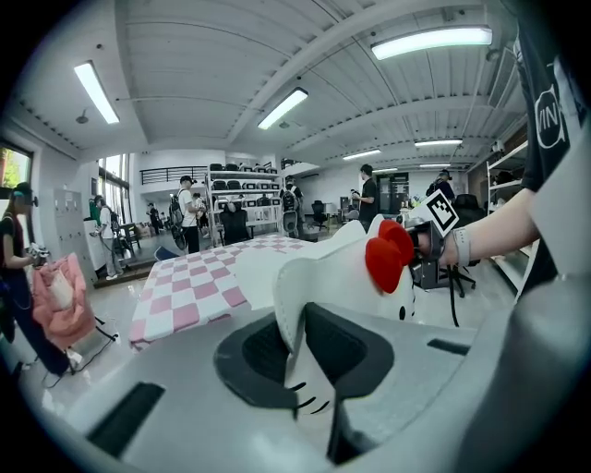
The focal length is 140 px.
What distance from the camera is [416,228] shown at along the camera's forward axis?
19.0 cm

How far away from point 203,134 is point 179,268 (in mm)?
3798

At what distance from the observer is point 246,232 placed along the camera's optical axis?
2.726 meters

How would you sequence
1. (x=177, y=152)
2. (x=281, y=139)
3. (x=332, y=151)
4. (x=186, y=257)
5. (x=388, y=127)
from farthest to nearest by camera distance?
(x=177, y=152) > (x=332, y=151) > (x=281, y=139) > (x=388, y=127) > (x=186, y=257)

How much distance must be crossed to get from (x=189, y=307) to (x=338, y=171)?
6578 mm

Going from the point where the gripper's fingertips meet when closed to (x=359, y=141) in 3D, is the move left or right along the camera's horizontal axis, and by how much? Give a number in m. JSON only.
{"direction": "right", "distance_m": 1.965}

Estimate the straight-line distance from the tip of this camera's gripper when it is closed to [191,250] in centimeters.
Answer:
281.7

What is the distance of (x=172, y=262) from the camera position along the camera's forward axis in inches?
22.74

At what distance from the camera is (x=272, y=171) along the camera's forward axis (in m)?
3.825

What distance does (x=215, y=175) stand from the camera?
2844 mm

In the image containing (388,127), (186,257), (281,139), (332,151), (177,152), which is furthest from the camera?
(177,152)

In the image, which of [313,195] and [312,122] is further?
[313,195]

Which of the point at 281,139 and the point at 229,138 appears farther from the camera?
the point at 281,139

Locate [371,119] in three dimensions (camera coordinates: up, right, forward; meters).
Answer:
(2.586, 1.652, 2.362)

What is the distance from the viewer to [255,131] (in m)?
3.027

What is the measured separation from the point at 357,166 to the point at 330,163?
4.076 ft

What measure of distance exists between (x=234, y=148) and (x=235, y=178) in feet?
3.154

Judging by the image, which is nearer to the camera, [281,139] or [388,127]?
[388,127]

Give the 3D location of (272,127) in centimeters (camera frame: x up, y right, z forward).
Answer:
(268.0, -61.2, 294.7)

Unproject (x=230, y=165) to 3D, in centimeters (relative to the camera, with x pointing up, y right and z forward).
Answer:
(167.1, -160.6, 295.7)

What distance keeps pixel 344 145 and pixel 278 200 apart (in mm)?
2942

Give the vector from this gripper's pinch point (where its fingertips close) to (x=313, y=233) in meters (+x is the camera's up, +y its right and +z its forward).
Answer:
(0.112, 0.418, 3.574)

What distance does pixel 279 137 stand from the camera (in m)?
3.476

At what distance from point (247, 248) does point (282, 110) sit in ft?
7.740

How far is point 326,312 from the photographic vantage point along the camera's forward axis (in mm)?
69

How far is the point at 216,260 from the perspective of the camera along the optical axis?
606mm

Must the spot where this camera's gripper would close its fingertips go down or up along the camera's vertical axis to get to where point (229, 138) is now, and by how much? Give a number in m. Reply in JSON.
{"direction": "up", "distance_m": 2.534}
